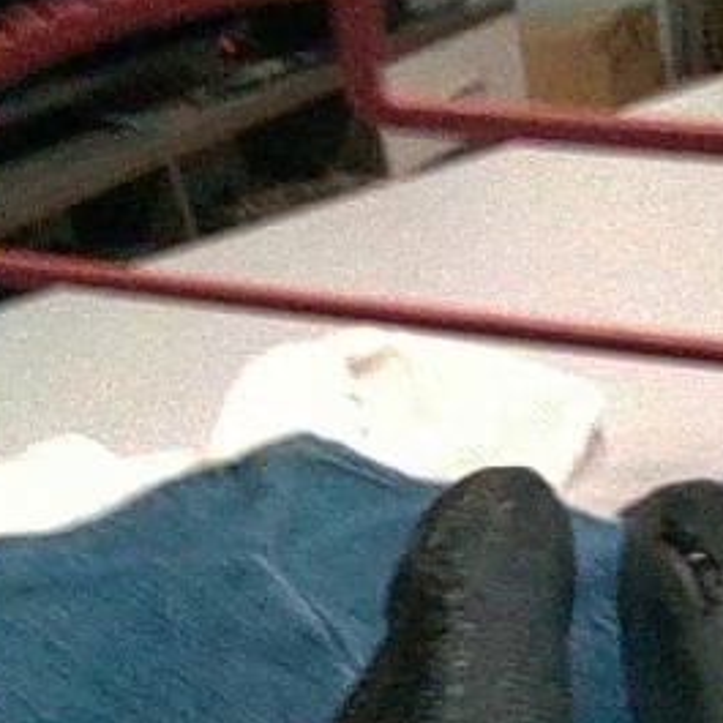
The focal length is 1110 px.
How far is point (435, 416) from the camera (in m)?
0.403
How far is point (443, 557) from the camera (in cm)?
7.8
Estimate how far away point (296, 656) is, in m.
0.181
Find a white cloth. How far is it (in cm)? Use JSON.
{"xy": [440, 410], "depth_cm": 40.5}
